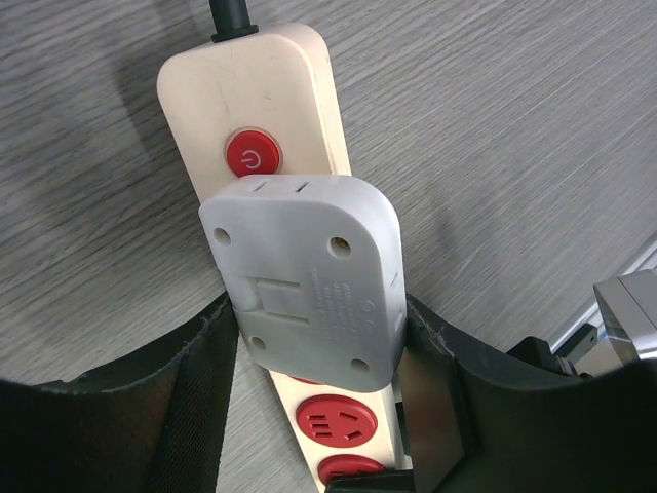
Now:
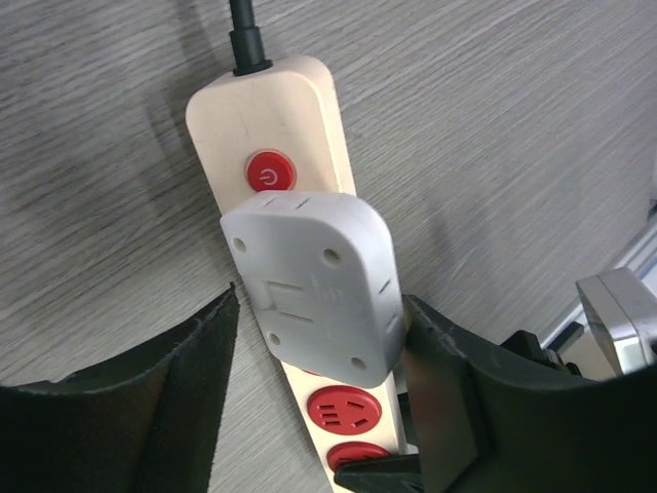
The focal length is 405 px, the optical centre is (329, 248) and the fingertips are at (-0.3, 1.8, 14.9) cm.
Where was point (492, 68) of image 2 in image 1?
[502, 49]
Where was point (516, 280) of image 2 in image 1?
[526, 281]
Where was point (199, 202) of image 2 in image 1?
[169, 197]
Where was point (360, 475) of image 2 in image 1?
[353, 490]
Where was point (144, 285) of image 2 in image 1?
[108, 288]
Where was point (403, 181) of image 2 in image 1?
[403, 173]
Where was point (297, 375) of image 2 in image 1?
[285, 383]
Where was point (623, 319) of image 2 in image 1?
[649, 329]
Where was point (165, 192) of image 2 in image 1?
[129, 186]
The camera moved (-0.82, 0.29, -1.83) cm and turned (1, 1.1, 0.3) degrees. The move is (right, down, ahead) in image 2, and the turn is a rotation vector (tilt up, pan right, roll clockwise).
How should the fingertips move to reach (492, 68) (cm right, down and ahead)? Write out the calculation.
In image 1: (502, 49)
Lens distortion: small
Corrected for the turn = (502, 49) rotated by (-1, -1.1, -0.3) degrees = (490, 58)
Disparity in y = 58 - 68 = -10 px
Pixels from centre = 58 - 248 = -190 px
Depth = (focal length * move down - pixels from centre * move ahead) / disparity = (405 * 0.29 - (-190) * (-1.83)) / (-10) = (117.45 - 347.7) / (-10) = -230.25 / (-10) = 23.0 cm
Right of the camera ≈ 9.4 cm
Down from the camera ≈ -10.4 cm
Offset = (right, down, depth) - fingertips = (9.4, -10.4, 23.0) - (-0.3, 1.8, 14.9) = (9.7, -12.2, 8.1) cm
Between the fingers? no
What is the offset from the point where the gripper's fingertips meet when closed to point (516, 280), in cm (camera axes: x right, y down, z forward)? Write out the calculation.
In image 1: (526, 281)
Lens distortion: small
Corrected for the turn = (526, 281) rotated by (-1, -1.1, -0.3) degrees = (517, 287)
Disparity in y = 287 - 280 = 7 px, too small to triangulate
Estimated depth ≈ 32.7 cm
Right of the camera ≈ 15.3 cm
Down from the camera ≈ 2.6 cm
Offset = (right, down, depth) - fingertips = (15.3, 2.6, 32.7) - (-0.3, 1.8, 14.9) = (15.6, 0.8, 17.8) cm
Between the fingers? no
